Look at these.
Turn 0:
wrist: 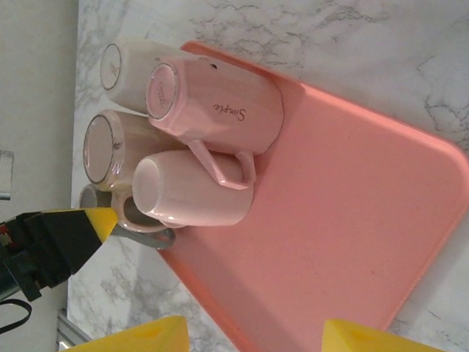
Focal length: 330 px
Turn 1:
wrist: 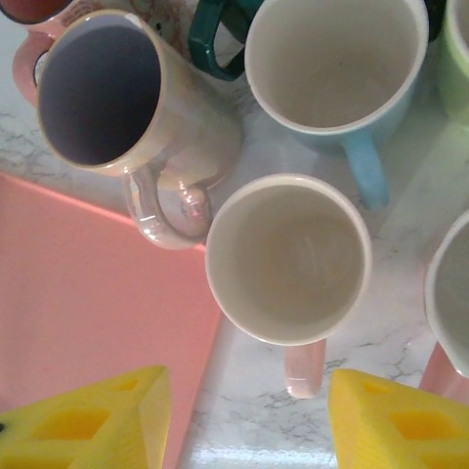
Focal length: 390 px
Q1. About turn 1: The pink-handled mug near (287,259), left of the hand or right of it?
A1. right

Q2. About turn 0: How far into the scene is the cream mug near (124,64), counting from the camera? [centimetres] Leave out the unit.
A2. 31.9

